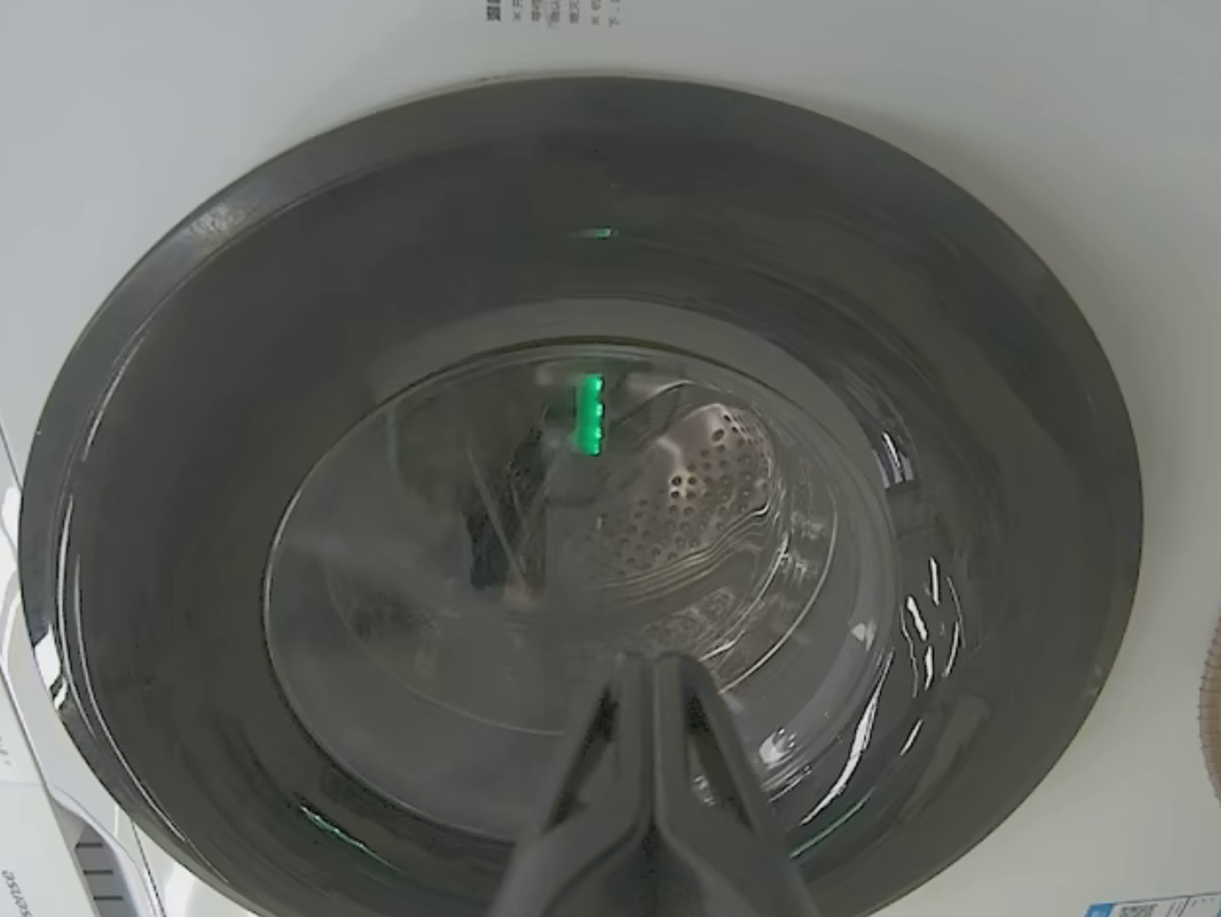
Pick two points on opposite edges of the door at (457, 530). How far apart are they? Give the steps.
Physical size ≈ 44.8 cm
Edge pixels: (28, 586), (1133, 444)
Size in the image = √((1133 - 28)² + (586 - 444)²) = 1114 px
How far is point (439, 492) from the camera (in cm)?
44.7
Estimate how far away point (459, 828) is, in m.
0.534
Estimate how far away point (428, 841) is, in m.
0.528
